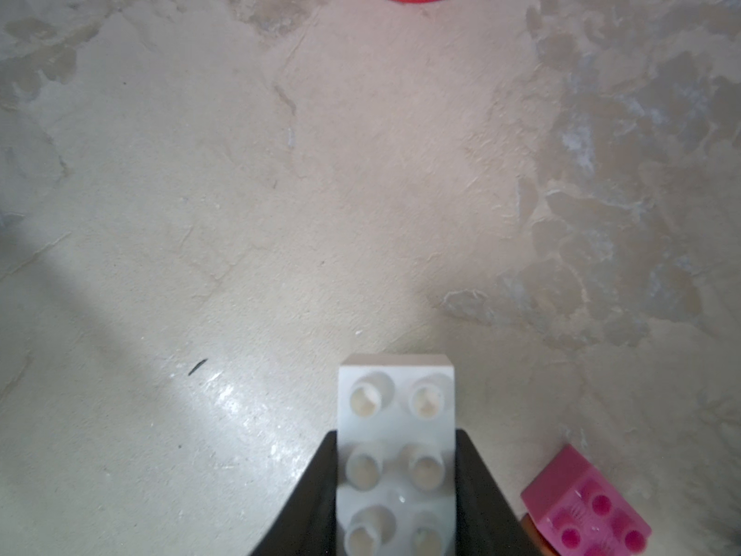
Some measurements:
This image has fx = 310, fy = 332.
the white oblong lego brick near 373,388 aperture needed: 13 millimeters
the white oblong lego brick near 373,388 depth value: 84 millimeters
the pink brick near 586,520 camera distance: 122 millimeters
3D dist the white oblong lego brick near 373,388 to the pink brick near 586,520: 108 millimeters
